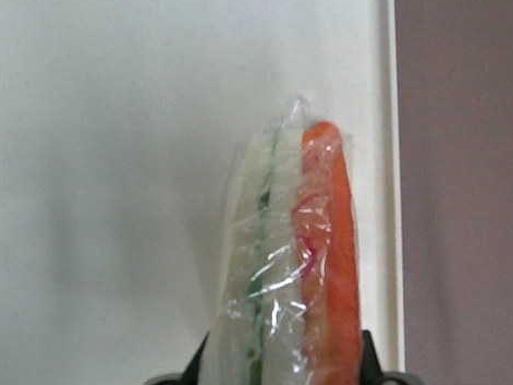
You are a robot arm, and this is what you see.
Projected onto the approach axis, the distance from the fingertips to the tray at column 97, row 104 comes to 0.05 meters.
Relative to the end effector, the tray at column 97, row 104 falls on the left.
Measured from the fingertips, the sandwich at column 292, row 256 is 0.04 meters away.
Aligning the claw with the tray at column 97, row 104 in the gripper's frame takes 0.09 meters to the left and 0.09 meters up.
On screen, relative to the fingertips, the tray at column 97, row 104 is higher.
